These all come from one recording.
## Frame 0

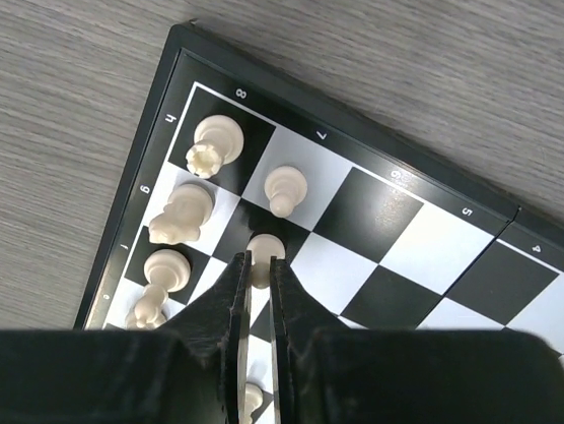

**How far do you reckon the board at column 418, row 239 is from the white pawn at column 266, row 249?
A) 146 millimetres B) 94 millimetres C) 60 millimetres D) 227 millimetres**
C) 60 millimetres

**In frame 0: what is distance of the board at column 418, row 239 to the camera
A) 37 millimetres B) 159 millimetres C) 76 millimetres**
B) 159 millimetres

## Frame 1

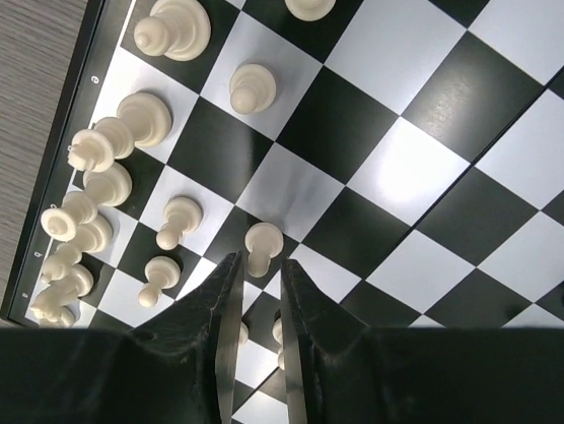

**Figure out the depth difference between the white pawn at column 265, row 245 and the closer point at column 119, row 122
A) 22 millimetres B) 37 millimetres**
B) 37 millimetres

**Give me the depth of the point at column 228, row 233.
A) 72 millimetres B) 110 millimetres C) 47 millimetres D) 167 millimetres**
D) 167 millimetres

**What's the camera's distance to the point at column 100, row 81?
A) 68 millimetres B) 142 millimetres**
B) 142 millimetres

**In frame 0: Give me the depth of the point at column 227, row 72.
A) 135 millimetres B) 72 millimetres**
A) 135 millimetres

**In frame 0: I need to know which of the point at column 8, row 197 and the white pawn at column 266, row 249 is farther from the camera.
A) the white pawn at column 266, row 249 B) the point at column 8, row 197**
B) the point at column 8, row 197

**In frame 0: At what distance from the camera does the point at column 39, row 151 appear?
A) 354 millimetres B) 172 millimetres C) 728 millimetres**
B) 172 millimetres

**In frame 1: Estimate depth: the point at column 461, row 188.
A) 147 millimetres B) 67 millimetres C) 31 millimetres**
A) 147 millimetres

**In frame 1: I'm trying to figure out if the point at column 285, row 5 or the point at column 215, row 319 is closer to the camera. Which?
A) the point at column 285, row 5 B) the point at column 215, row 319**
B) the point at column 215, row 319

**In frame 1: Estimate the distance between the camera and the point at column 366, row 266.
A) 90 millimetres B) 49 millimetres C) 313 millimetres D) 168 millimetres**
D) 168 millimetres

